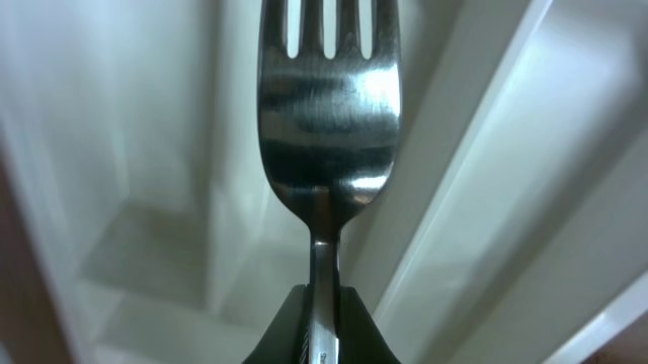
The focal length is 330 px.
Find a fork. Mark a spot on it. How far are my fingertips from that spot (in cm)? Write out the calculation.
Where the fingertips would meet: pixel (320, 301), depth ≈ 9.5 cm
Fork: pixel (329, 99), depth ≈ 7.6 cm
Ahead = object depth − fingertip depth = 7.6 − 9.5 = -1.9 cm
Right of the fingertips ≈ 0.2 cm
Down from the fingertips ≈ -5.3 cm
Distance = √(ahead² + right² + down²) = √((-1.9)² + 0.2² + (-5.3)²) = 5.6 cm
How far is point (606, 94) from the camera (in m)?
0.156
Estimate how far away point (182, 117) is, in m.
0.196
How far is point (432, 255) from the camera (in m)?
0.226
